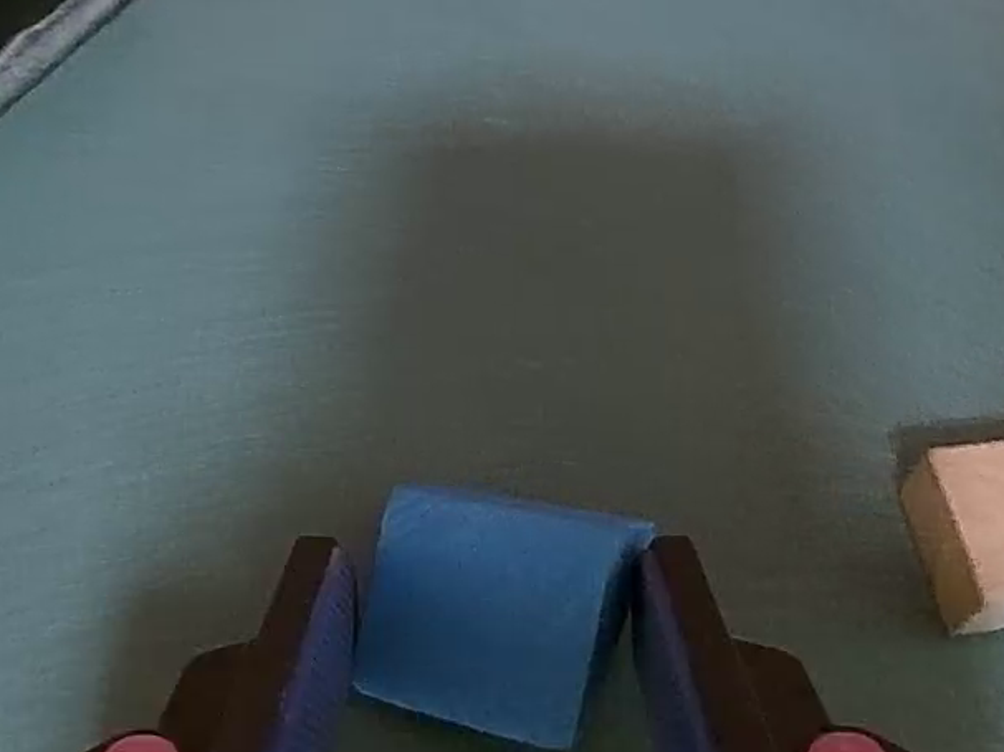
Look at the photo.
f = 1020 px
> Could you tell me whether the blue block at 492,610 would fit into a gap 6.1 centimeters wide? Answer in JSON.
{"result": true}
